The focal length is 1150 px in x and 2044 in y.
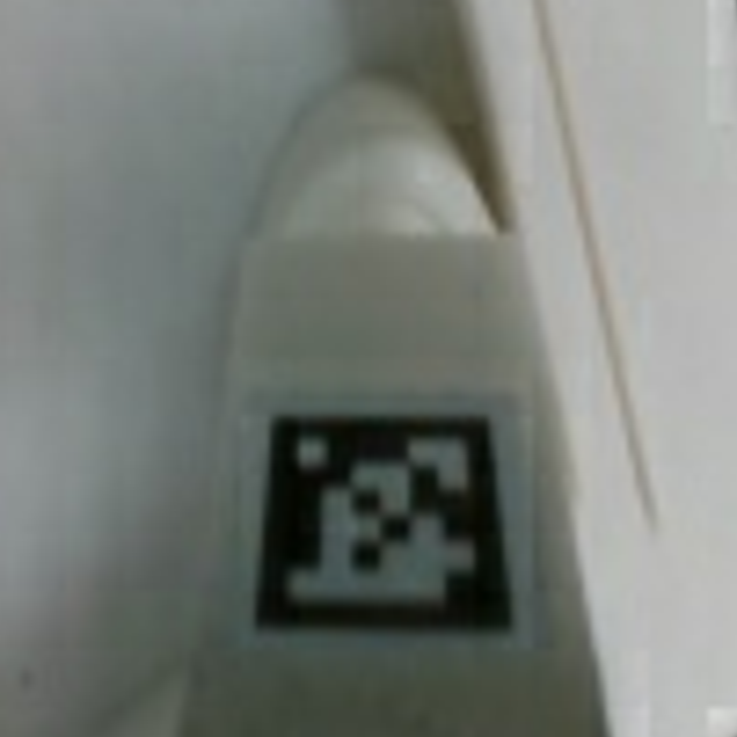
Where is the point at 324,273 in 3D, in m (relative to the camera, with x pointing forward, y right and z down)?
(0.102, -0.004, -0.005)

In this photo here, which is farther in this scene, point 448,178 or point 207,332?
point 207,332

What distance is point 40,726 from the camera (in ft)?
0.558

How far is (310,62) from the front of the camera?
15.7 centimetres

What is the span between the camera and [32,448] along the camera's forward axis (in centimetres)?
16.3

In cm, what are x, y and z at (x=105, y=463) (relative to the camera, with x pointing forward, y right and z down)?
(16.4, -3.8, 0.8)

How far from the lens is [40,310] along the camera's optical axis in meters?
0.160

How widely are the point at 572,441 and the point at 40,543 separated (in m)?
0.077

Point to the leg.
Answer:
(383, 477)

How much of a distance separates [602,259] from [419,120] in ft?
0.080

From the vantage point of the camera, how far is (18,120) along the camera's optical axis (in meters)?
0.156

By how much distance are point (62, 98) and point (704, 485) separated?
0.089 meters

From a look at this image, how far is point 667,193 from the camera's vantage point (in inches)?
5.44

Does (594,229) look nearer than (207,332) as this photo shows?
Yes

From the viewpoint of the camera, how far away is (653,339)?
14.1cm

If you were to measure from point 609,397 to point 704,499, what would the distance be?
0.57 inches

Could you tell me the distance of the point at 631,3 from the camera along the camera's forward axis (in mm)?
134
